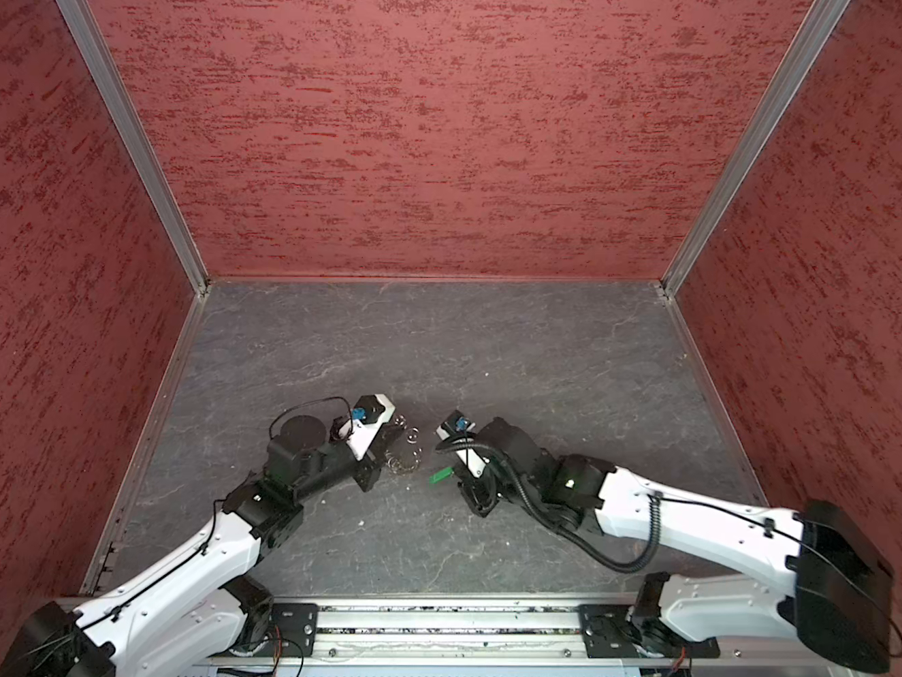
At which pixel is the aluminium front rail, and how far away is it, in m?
(559, 628), 0.766 m
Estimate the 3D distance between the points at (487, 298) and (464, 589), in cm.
65.0
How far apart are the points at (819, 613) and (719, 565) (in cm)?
8.0
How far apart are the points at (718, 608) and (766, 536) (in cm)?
16.4
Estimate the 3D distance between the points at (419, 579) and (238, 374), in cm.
55.7
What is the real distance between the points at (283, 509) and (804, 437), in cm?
87.2
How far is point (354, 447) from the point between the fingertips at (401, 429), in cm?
10.4
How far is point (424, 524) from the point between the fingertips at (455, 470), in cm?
13.0
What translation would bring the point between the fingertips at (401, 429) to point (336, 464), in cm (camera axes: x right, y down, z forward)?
-8.6, 2.7, -10.3
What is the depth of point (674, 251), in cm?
121.3
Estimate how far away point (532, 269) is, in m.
1.246
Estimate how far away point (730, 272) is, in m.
1.062
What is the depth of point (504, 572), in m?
0.812
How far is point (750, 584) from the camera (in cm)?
53.4
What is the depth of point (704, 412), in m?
1.023
